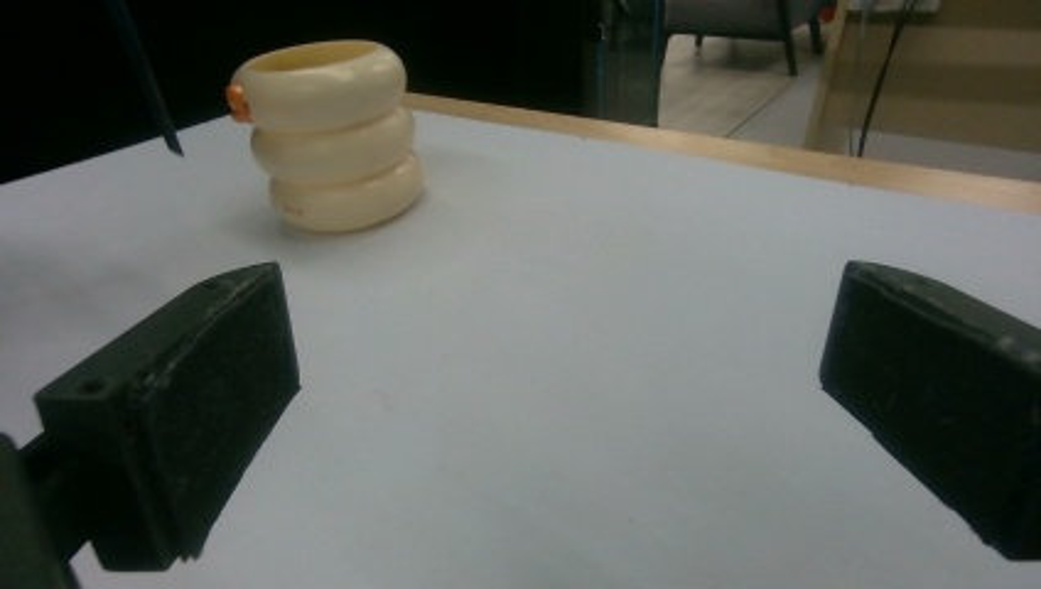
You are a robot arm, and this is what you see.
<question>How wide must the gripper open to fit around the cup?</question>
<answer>Somewhere near 98 mm.</answer>
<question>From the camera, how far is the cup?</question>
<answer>305 mm, roughly.</answer>
